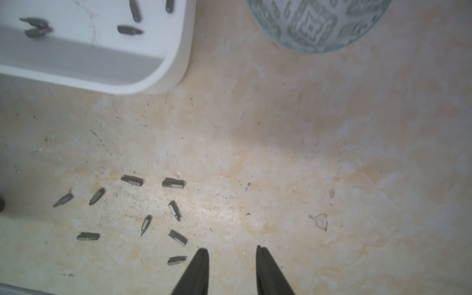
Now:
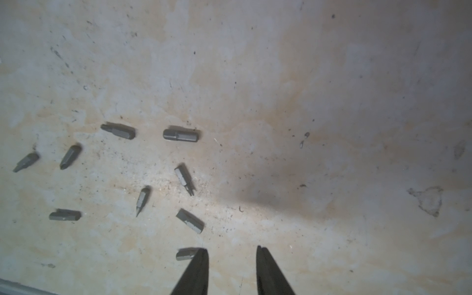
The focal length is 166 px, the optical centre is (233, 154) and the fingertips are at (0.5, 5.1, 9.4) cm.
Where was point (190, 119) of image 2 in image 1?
[179, 174]
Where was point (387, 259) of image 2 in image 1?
[302, 258]
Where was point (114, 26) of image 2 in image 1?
[134, 120]
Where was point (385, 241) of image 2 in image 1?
[299, 247]
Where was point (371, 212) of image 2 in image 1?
[289, 229]
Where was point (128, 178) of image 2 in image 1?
[136, 210]
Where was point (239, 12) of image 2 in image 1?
[208, 118]
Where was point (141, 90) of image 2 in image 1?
[149, 156]
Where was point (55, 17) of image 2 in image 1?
[96, 113]
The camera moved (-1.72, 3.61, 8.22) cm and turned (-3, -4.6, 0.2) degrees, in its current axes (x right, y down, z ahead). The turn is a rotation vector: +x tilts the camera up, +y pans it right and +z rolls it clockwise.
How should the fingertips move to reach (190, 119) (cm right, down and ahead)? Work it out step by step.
In image 1: (179, 174)
Lens distortion: small, but non-square pixels can throw off triangulation
Depth ~ 12.2 cm
Right of the camera ~ -3.1 cm
Down from the camera ~ -2.4 cm
From the fingertips = (right, down, depth) - fingertips = (-3.1, -2.4, 12.2) - (0.5, 5.1, 9.4) = (-3.6, -7.5, 2.8) cm
Between the fingers? no
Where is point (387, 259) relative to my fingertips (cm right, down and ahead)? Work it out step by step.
In image 1: (302, 258)
Lens distortion: small
Without the rotation = (302, 258) rotated by (3, 4.6, -0.2) degrees = (316, 250)
Parallax in x = 316 - 387 = -71 px
Pixels from centre = 316 - 233 = 83 px
Depth = (focal length * move right - pixels from centre * move ahead) / parallax = (166 * (-1.72) - 83 * 8.22) / (-71) = (-285.52 - 682.26) / (-71) = -967.78 / (-71) = 13.6 cm
Right of the camera ~ 12.7 cm
Down from the camera ~ 8.1 cm
From the fingertips = (right, down, depth) - fingertips = (12.7, 8.1, 13.6) - (0.5, 5.1, 9.4) = (12.2, 3.0, 4.2) cm
Between the fingers? no
